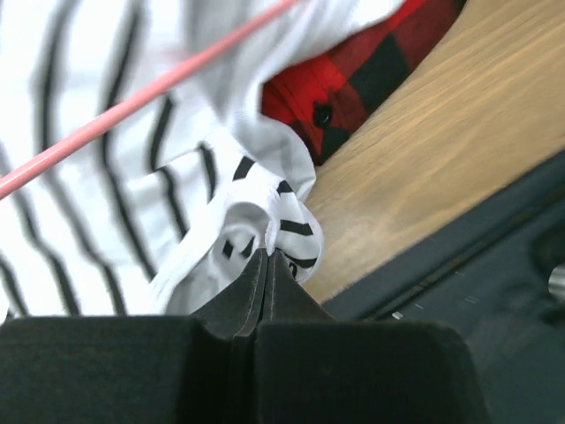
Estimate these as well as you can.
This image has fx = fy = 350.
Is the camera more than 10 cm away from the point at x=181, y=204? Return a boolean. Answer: True
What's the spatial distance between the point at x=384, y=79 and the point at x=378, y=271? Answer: I get 11.0 cm.
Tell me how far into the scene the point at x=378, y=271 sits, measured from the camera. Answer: It's roughly 21.1 cm from the lens.
